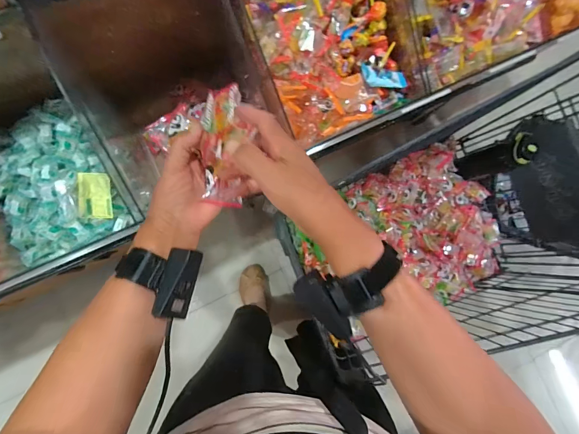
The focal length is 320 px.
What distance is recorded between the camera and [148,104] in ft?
2.06

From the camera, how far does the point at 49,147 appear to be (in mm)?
531

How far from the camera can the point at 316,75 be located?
0.52 m

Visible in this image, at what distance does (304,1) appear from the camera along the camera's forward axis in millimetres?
473

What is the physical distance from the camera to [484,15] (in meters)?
0.52

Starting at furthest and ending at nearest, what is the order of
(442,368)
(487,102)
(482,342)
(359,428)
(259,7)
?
(487,102), (482,342), (259,7), (359,428), (442,368)

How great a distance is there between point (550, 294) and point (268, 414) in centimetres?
69.7

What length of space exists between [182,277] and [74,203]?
12.62 inches

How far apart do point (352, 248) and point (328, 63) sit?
0.37 metres

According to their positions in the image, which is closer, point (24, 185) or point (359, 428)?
point (359, 428)

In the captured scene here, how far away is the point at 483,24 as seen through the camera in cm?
52.5

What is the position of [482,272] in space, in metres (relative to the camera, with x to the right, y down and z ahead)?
(0.524, 0.150, 0.869)

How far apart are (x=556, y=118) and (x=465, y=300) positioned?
0.45 metres

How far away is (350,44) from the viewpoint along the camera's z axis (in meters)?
0.52

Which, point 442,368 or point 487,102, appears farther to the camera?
point 487,102

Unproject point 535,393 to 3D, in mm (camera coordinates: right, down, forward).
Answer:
(1034, 745, 1349)

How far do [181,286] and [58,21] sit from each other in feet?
1.37

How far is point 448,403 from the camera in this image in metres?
0.25

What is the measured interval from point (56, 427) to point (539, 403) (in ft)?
5.76

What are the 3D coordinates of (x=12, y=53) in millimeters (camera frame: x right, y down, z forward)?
(-450, -266, 521)

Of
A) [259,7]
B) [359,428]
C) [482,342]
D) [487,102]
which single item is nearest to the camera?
[359,428]

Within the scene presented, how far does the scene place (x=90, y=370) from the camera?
0.29 metres

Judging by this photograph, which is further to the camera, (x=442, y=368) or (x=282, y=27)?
(x=282, y=27)
